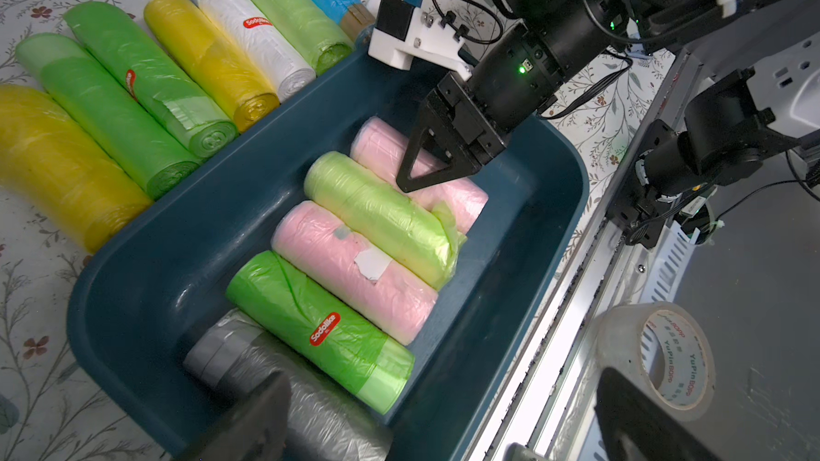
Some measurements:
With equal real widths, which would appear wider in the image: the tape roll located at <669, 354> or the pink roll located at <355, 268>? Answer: The pink roll.
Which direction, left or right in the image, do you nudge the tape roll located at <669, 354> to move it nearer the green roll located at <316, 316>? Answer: Left.
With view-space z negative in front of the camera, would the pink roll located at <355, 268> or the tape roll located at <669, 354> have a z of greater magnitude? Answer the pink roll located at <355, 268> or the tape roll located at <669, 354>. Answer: The tape roll.
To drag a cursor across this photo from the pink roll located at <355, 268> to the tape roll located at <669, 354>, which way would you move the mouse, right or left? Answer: Right.
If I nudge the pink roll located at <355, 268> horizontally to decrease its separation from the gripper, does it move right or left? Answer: Right.
